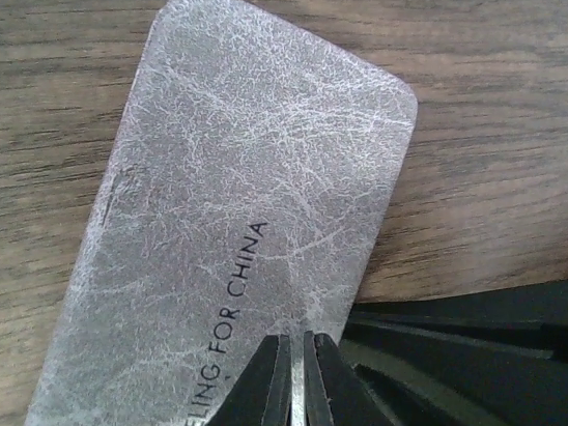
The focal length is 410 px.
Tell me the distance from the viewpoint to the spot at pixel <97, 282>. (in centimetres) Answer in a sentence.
That's 8.7 cm.
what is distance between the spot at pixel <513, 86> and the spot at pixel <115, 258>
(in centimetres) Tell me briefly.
~14.7 cm
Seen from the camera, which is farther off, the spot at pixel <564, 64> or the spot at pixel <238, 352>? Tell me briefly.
the spot at pixel <564, 64>
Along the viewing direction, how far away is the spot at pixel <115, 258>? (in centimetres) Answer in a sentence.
The spot at pixel <115, 258> sits about 8.7 cm away.
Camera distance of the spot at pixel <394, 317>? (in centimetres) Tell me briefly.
Estimated at 11.5 cm.
